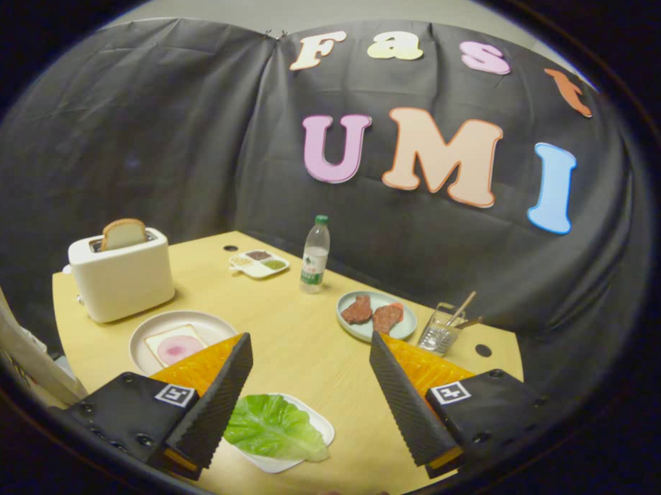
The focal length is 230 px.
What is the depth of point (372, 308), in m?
0.570
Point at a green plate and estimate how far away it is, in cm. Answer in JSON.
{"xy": [352, 328], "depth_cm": 46.2}
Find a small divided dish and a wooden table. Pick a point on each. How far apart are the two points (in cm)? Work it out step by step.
Small divided dish: pixel (259, 263), depth ≈ 70.9 cm
Wooden table: pixel (296, 345), depth ≈ 42.8 cm
Gap across the image ≈ 21.6 cm
Depth gap = 70.9 - 42.8 = 28.1 cm
Total distance = √(gap across the image² + depth gap²) = √(21.6² + 28.1²) = 35.4 cm
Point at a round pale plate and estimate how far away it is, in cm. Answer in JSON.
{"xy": [140, 347], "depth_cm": 28.1}
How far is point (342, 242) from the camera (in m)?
0.846
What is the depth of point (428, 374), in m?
0.083
